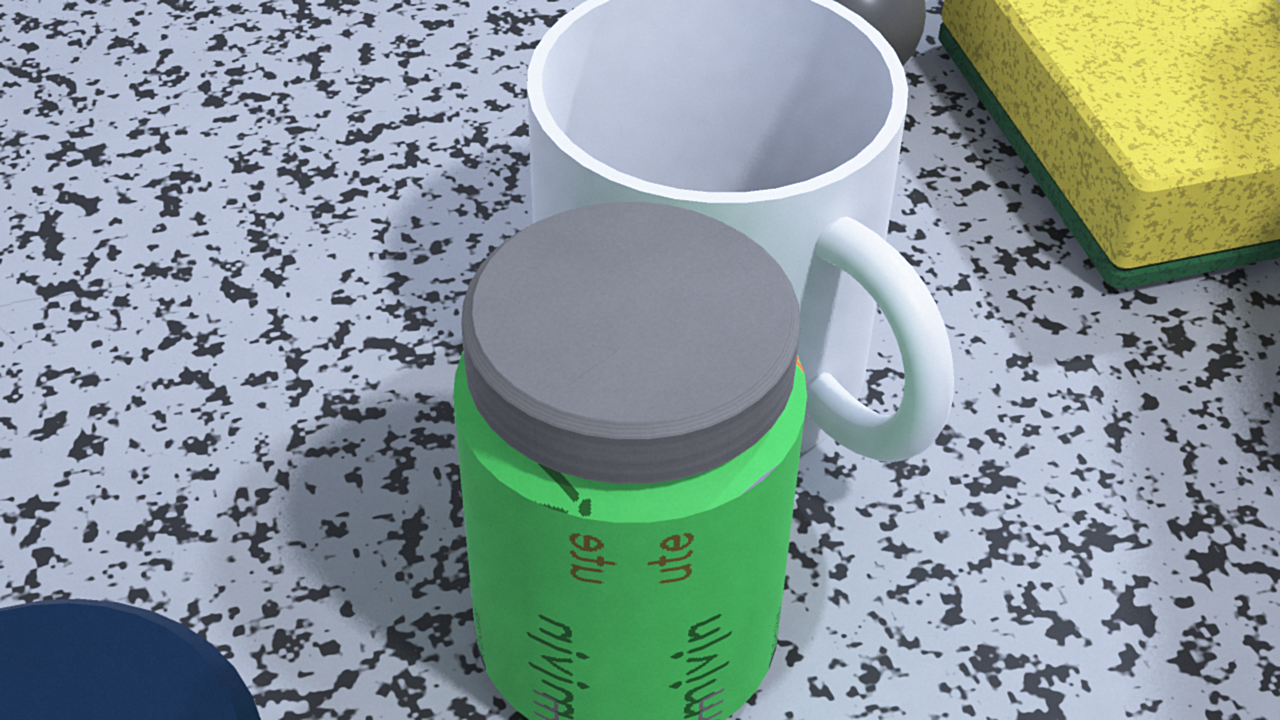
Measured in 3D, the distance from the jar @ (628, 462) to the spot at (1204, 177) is 20.2 cm.
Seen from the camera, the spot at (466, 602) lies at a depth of 36.7 cm.
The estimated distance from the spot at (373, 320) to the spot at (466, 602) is 9.1 cm.
